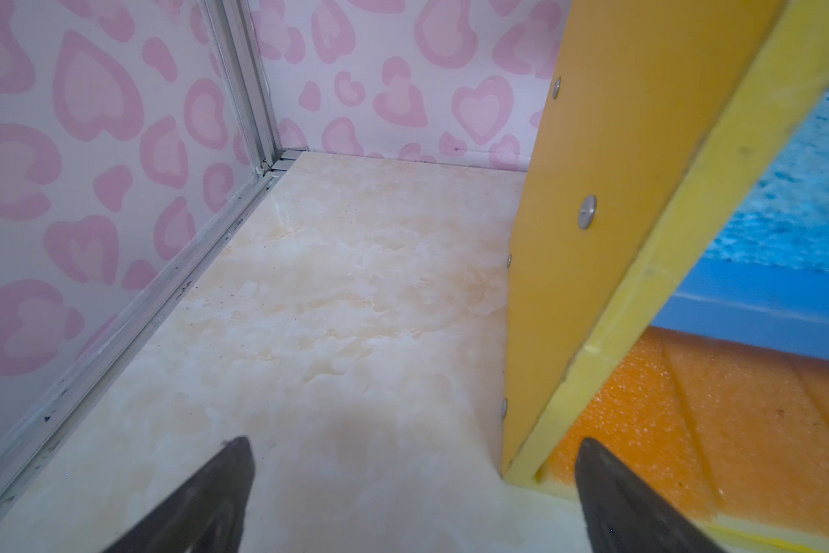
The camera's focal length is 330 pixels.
- How far apart sideways are the gripper tips and the orange sponges at x=695, y=432, and in what direction? No need to be exact. Tell me briefly.
- Estimate: 14cm right.
- What's the depth to the orange sponges at x=695, y=432? No need to be exact. Answer in a sentence.
- The camera is 17cm from the orange sponges at x=695, y=432.
